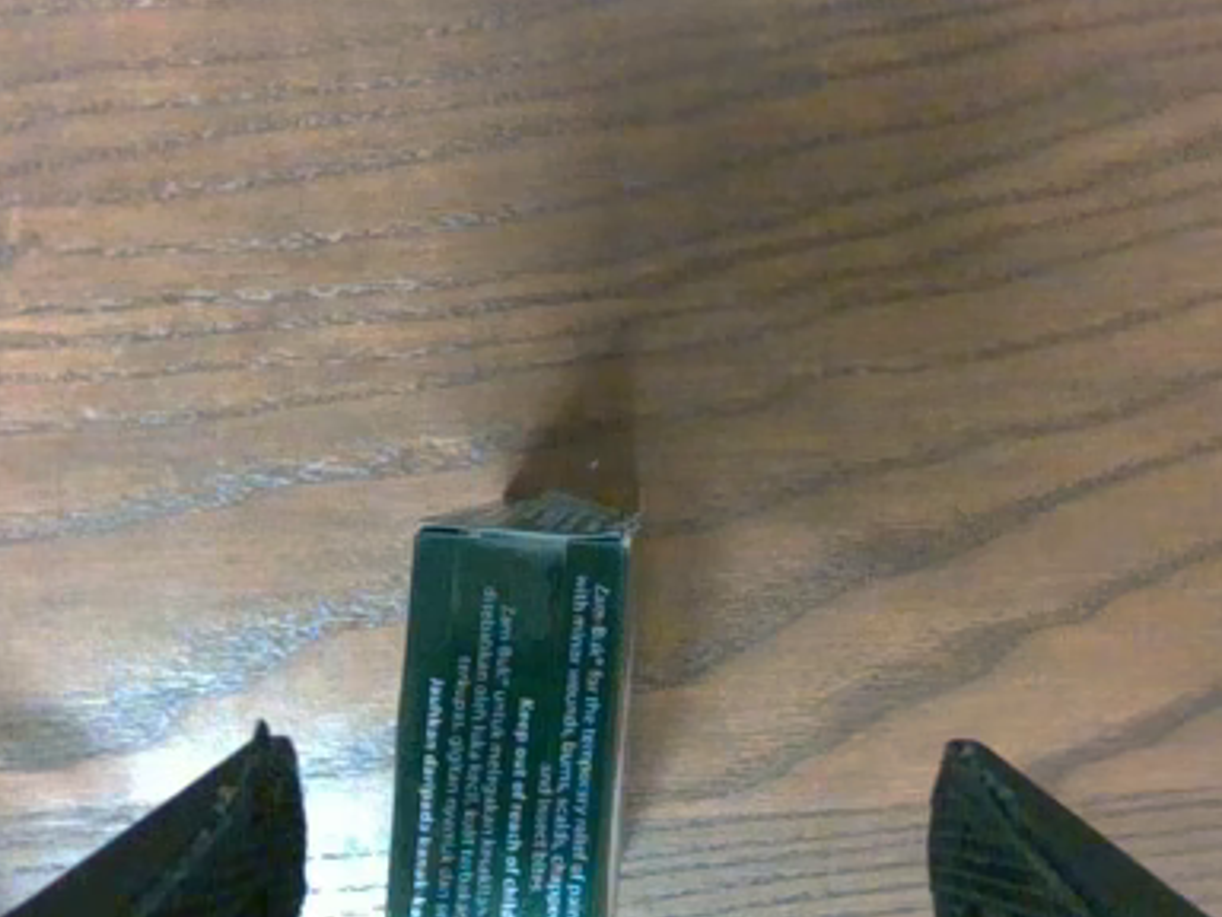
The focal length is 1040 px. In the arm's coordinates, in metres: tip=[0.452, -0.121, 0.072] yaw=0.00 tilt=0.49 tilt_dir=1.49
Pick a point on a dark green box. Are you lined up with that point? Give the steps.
Dark green box: pixel (513, 698)
Going straight down, the gripper lands at: (606, 778)
Offset right in the image ≈ -0.010 m
Offset up in the image ≈ 0.009 m
Image right, in the arm's axes = (cos(yaw), sin(yaw)) = (cos(0.00), sin(0.00)) = (1.000, 0.000)
Image up, in the arm's axes = (-sin(yaw), cos(yaw)) = (0.000, 1.000)
Move = offset right × image right + offset up × image up = -0.010 × (1.000, 0.000) + 0.009 × (0.000, 1.000) = (-0.010, 0.009) m
Target = tip + move = (0.452, -0.121) + (-0.010, 0.009) = (0.442, -0.112) m
Distance to move = √((-0.010)² + 0.009²) = 0.013 m
Lined up (within 0.02 m)? 0.013 < 0.02, so yes
